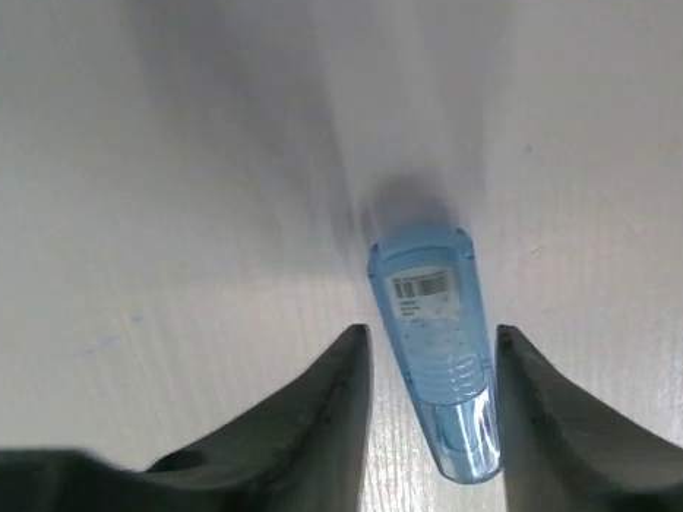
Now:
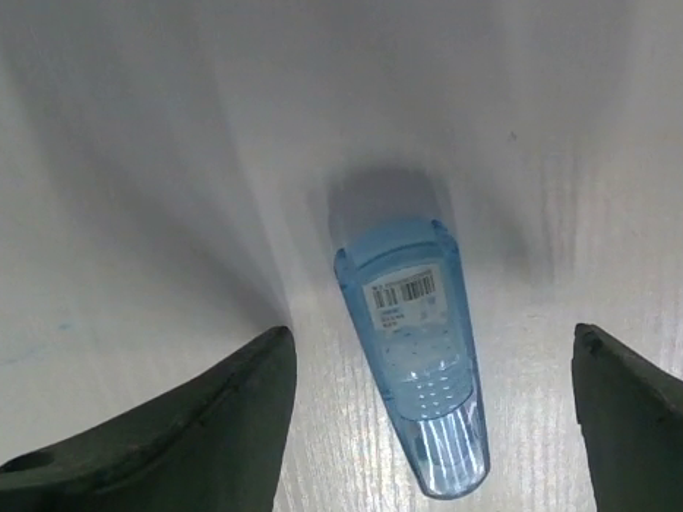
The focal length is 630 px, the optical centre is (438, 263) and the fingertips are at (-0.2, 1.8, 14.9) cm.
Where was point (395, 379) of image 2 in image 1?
[414, 364]
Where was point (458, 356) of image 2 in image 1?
[472, 350]
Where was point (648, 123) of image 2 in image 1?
[644, 137]
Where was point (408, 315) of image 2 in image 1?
[424, 308]
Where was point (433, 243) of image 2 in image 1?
[449, 248]
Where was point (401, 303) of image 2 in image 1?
[417, 297]
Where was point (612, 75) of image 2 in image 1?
[612, 95]
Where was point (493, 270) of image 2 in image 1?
[511, 268]
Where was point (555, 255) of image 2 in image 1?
[566, 255]
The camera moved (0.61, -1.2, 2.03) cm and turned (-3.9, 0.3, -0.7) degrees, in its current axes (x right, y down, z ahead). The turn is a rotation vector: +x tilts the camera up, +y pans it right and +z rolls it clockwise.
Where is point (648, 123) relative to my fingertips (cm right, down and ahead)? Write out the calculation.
Match in image 1: (644, 137)
Lens distortion: small
With the camera's turn undone = (644, 137) rotated by (3.9, -0.3, 0.7) degrees = (645, 95)
Disparity in y = 95 - 123 = -28 px
Pixels from centre = 95 - 263 = -168 px
Depth = (focal length * move down - pixels from centre * move ahead) / disparity = (630 * (-1.2) - (-168) * 2.03) / (-28) = (-756 - (-341.04)) / (-28) = -414.96 / (-28) = 14.8 cm
Right of the camera = (x - centre x) * depth / focal length = (648 - 438) * 14.8 / 630 = 4.9 cm
Down from the camera = (y - centre y) * depth / focal length = (123 - 263) * 14.8 / 630 = -3.3 cm
From the fingertips = (right, down, depth) - fingertips = (4.9, -3.3, 14.8) - (-0.2, 1.8, 14.9) = (5.1, -5.1, -0.1) cm
Between the fingers? no
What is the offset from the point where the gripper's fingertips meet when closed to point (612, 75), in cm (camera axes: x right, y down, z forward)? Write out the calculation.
Match in image 1: (612, 95)
Lens distortion: small
With the camera's turn undone = (612, 95) rotated by (3.9, -0.3, 0.7) degrees = (614, 51)
Disparity in y = 51 - 75 = -24 px
Pixels from centre = 51 - 263 = -212 px
Depth = (focal length * move down - pixels from centre * move ahead) / disparity = (630 * (-1.2) - (-212) * 2.03) / (-24) = (-756 - (-430.36)) / (-24) = -325.64 / (-24) = 13.6 cm
Right of the camera = (x - centre x) * depth / focal length = (612 - 438) * 13.6 / 630 = 3.8 cm
Down from the camera = (y - centre y) * depth / focal length = (75 - 263) * 13.6 / 630 = -4.1 cm
From the fingertips = (right, down, depth) - fingertips = (3.8, -4.1, 13.6) - (-0.2, 1.8, 14.9) = (4.0, -5.9, -1.3) cm
Between the fingers? no
